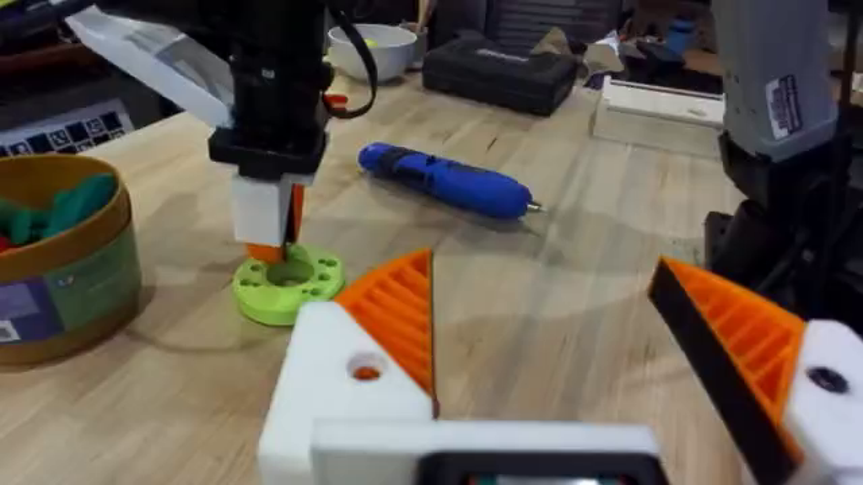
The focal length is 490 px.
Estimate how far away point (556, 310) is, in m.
0.419
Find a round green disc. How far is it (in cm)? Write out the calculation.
Location: (274, 287)
Edge pixels: (238, 303), (343, 268)
Span in the image = sqrt((343 - 238)**2 + (303 - 268)**2) = 111 px
Actual span ~ 8.6 cm
Depth = focal length * actual span / span in the image = 490 * 8.6 / 111 = 38.0 cm
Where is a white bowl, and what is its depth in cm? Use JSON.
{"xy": [399, 55], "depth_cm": 82.3}
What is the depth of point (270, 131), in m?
0.322
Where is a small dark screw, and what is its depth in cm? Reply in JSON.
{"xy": [828, 379], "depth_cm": 15.7}
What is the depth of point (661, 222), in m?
0.545
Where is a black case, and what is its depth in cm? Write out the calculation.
Location: (526, 82)
Edge pixels: (425, 59), (570, 89)
Span in the image = sqrt((570 - 425)**2 + (89 - 59)**2) = 148 px
Actual span ~ 24.7 cm
Depth = focal length * actual span / span in the image = 490 * 24.7 / 148 = 81.8 cm
